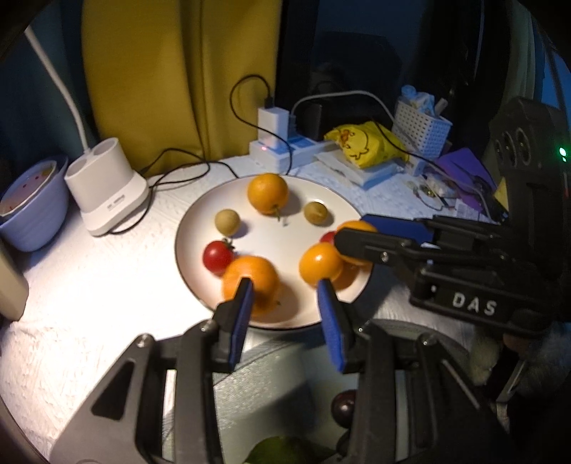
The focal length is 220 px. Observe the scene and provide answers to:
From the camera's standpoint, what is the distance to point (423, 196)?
305 mm

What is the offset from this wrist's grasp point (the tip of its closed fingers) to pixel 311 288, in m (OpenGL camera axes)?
(0.024, -0.014, -0.049)

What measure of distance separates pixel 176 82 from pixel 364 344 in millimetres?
306

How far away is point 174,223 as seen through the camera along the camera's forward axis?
22.5cm

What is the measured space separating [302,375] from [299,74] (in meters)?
0.436

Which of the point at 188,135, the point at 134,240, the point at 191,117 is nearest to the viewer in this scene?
the point at 134,240

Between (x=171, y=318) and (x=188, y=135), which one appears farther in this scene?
(x=188, y=135)

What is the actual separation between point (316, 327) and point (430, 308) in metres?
0.104

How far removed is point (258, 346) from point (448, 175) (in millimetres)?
375

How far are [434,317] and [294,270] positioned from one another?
0.150 m

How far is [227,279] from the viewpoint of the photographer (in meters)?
0.141

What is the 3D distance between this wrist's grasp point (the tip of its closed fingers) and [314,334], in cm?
5.7

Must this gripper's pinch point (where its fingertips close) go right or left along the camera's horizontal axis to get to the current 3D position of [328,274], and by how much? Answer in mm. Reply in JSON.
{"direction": "right", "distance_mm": 34}

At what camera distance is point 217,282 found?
0.564ft

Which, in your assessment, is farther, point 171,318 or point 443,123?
point 443,123

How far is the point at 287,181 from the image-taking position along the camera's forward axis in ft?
0.827

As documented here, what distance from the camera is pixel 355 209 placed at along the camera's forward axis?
0.717 feet

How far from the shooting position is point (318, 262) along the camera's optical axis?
158 mm

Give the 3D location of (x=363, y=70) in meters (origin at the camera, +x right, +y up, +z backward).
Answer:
(0.184, 0.372, -0.380)

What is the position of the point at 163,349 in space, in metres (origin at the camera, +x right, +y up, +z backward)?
(-0.048, -0.047, -0.068)

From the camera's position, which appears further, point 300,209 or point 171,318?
point 300,209

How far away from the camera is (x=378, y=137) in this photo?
28.3 cm

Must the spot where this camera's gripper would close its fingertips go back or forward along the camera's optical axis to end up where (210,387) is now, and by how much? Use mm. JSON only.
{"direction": "back", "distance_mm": 78}

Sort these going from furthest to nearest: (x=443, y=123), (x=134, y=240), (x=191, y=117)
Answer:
(x=443, y=123), (x=191, y=117), (x=134, y=240)

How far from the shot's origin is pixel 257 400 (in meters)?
0.115

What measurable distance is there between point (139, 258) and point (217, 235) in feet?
0.288

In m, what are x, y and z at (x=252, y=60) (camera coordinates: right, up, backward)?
(-0.042, 0.226, -0.222)
